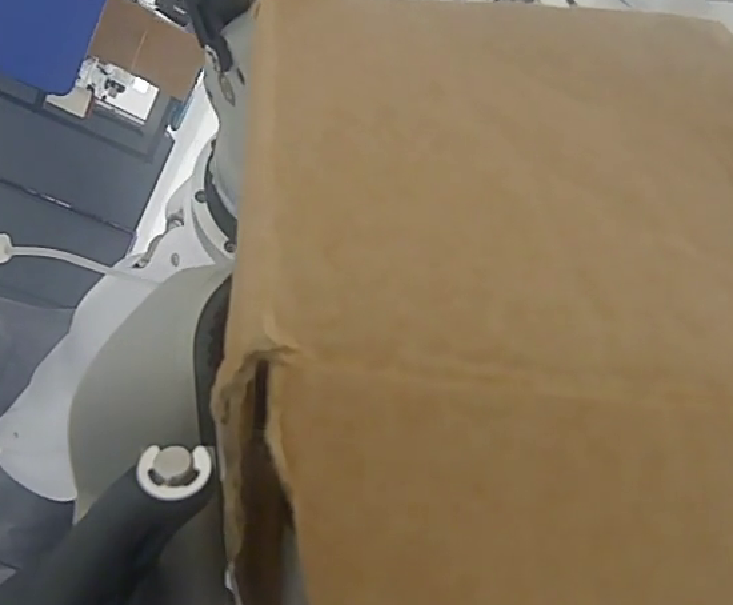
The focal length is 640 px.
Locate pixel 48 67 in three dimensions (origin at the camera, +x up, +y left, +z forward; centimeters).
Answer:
(23.2, 30.8, 58.9)

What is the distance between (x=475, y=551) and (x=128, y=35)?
887mm

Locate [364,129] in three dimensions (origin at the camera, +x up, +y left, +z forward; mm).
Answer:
(25, 0, 95)

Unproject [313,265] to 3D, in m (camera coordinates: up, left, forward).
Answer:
(0.004, 0.006, 0.077)

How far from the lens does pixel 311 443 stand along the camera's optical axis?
6.4 cm

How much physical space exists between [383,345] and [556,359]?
0.78 inches

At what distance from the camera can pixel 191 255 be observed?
1.047 feet

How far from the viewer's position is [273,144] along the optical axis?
0.09m

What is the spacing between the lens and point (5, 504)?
0.69 meters

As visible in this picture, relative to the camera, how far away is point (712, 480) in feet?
0.24

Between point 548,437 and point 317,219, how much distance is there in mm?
37

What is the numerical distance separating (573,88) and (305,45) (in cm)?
4.4

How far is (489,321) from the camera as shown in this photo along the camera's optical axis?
7.8 centimetres

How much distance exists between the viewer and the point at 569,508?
0.07 meters

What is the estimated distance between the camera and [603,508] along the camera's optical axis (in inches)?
2.66

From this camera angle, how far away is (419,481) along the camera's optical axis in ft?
0.21
